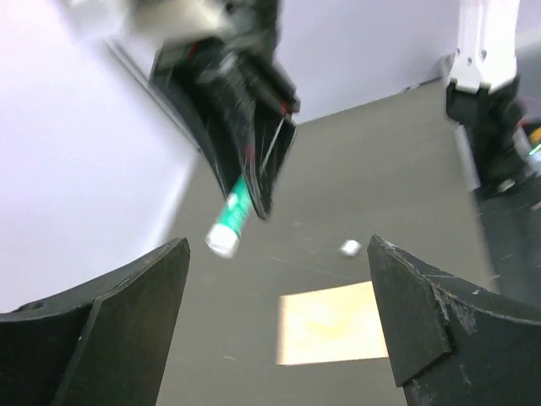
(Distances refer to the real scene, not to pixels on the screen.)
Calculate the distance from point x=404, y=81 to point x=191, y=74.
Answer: Roughly 29.3 inches
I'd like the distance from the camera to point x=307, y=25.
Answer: Roughly 29.2 inches
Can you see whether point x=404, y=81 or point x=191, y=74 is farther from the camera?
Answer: Point x=404, y=81
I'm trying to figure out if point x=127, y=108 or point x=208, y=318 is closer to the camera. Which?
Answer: Point x=208, y=318
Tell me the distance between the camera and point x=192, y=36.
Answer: Roughly 7.5 inches
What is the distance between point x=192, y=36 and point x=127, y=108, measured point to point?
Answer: Roughly 29.8 inches
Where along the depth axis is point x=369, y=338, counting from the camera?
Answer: Roughly 18.3 inches
